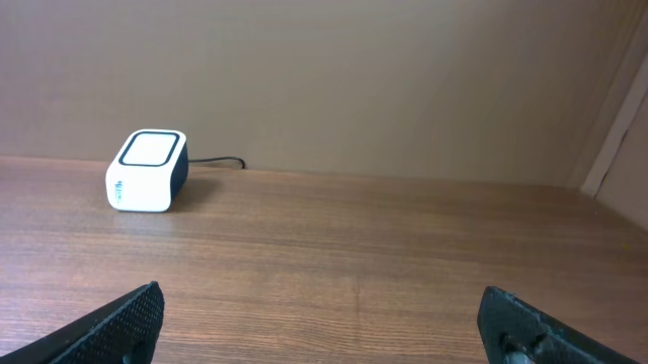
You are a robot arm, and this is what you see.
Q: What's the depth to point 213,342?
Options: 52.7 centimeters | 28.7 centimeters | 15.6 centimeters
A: 28.7 centimeters
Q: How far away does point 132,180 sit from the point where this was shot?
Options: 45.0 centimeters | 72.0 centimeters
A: 45.0 centimeters
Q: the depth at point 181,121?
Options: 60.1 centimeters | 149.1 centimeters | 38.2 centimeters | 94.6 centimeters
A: 60.1 centimeters
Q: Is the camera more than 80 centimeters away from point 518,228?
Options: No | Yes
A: No
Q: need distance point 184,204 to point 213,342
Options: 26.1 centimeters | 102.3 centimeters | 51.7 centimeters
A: 26.1 centimeters
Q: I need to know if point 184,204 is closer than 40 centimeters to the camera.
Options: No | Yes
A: No
